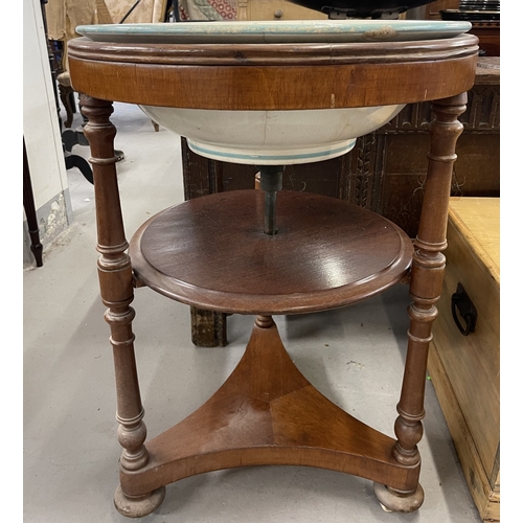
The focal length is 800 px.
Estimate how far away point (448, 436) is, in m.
1.508
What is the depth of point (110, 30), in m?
1.025
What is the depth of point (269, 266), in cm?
120.6
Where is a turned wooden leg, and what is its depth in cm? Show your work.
Location: (425, 297)
Endpoints: (396, 510), (453, 96)
Apparent size = sqrt((453 - 396)**2 + (510 - 96)**2) = 418 px
Physical size ~ 61.6 cm
Distance from the camera = focal length * physical size / apparent size = 800 * 61.6 / 418 = 117.9 cm
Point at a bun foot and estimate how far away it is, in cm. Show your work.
Location: (138, 502)
Endpoints: (114, 505), (162, 500)
Apparent size = sqrt((162 - 114)**2 + (505 - 500)**2) = 48 px
Physical size ~ 8.1 cm
Distance from the camera = focal length * physical size / apparent size = 800 * 8.1 / 48 = 135.0 cm
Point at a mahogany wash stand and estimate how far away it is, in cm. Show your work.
Location: (266, 260)
Endpoints: (262, 461), (282, 47)
Apparent size = sqrt((282 - 262)**2 + (461 - 47)**2) = 414 px
Physical size ~ 62.5 cm
Distance from the camera = focal length * physical size / apparent size = 800 * 62.5 / 414 = 120.8 cm
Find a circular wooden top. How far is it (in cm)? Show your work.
Location: (272, 72)
Endpoints: (71, 75), (473, 72)
Apparent size = sqrt((473 - 71)**2 + (75 - 72)**2) = 402 px
Physical size ~ 48.8 cm
Distance from the camera = focal length * physical size / apparent size = 800 * 48.8 / 402 = 97.1 cm
